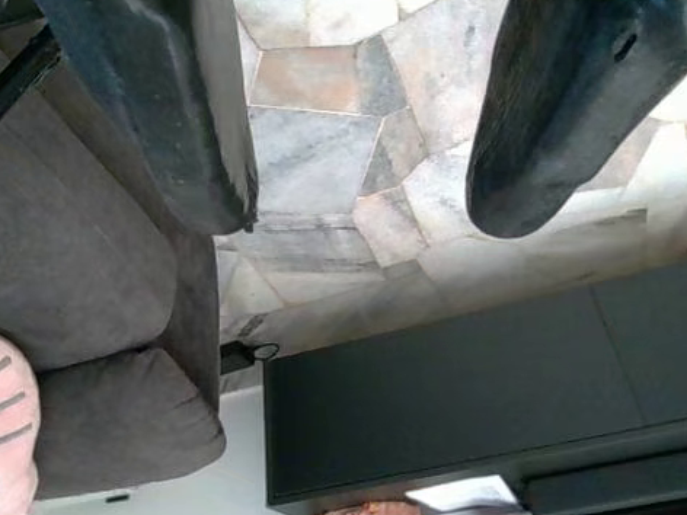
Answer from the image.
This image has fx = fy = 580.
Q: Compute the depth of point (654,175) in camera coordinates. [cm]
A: Maybe 123.2 centimetres.
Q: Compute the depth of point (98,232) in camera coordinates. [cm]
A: Maybe 70.8 centimetres.
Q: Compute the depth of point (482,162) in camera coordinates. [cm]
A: Maybe 9.4 centimetres.
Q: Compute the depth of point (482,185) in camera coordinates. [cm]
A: Maybe 9.6 centimetres.
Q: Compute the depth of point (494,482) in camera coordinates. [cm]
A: Maybe 111.0 centimetres.
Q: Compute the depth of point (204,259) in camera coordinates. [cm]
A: Maybe 102.2 centimetres.
